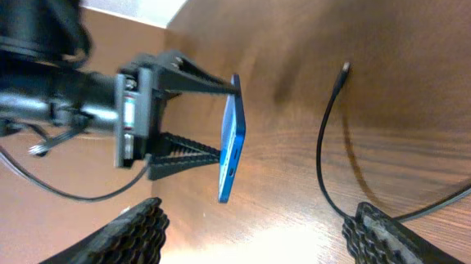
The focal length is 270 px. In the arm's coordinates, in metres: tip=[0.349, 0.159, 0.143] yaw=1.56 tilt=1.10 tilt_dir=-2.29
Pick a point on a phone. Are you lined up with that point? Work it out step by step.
Phone: pixel (233, 121)
Spot straight below the gripper: (448, 192)
Offset right in the image ≈ -0.121 m
Offset up in the image ≈ 0.056 m
Image right, in the arm's axes = (cos(yaw), sin(yaw)) = (cos(1.56), sin(1.56)) = (0.011, 1.000)
Image up, in the arm's axes = (-sin(yaw), cos(yaw)) = (-1.000, 0.011)
Move = offset right * image right + offset up * image up = -0.121 * (0.011, 1.000) + 0.056 * (-1.000, 0.011) = (-0.057, -0.120) m
New position = tip + move = (0.349, 0.159) + (-0.057, -0.120) = (0.292, 0.039) m
Distance to move = sqrt((-0.057)^2 + (-0.120)^2) = 0.133 m
Lined up (within 0.02 m)? 0.133 >= 0.02, so no
